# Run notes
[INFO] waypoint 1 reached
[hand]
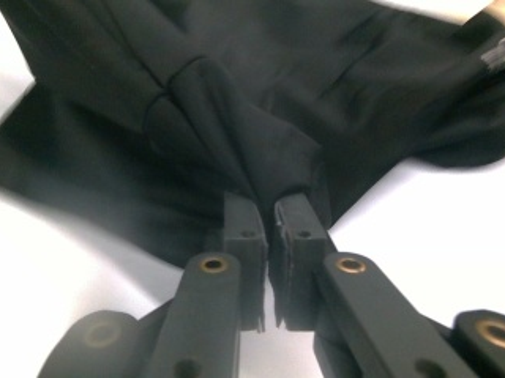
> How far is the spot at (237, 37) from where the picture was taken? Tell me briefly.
About 9.5 inches from the camera.
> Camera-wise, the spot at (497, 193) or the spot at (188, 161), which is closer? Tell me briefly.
The spot at (188, 161).
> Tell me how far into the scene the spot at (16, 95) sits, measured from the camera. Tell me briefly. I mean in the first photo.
I'd estimate 8.4 inches.
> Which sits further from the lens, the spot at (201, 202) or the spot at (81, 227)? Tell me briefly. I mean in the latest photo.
The spot at (81, 227) is further away.
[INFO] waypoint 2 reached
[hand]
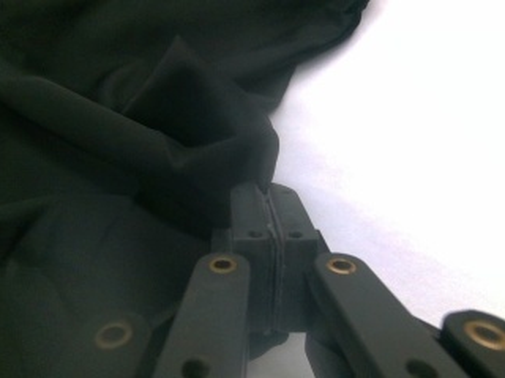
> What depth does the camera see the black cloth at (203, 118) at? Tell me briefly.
6.4 inches, roughly.
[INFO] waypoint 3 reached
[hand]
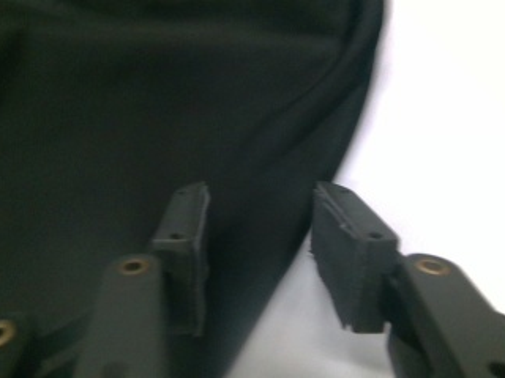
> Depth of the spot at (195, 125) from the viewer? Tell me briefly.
About 5.8 inches.
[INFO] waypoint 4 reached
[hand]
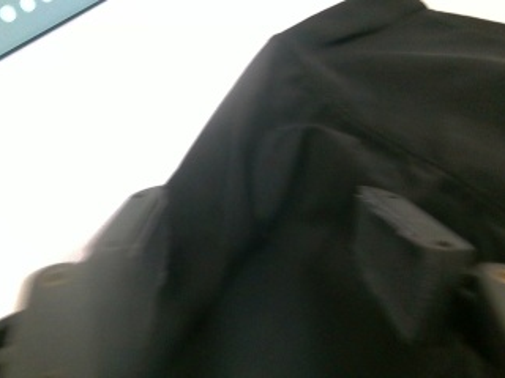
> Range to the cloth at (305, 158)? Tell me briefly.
It's 6.5 inches away.
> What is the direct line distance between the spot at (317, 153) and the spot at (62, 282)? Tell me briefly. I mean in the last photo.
5.1 inches
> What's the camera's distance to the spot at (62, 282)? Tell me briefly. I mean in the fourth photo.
It's 2.4 inches away.
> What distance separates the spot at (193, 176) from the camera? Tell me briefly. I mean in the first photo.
Estimated at 5.4 inches.
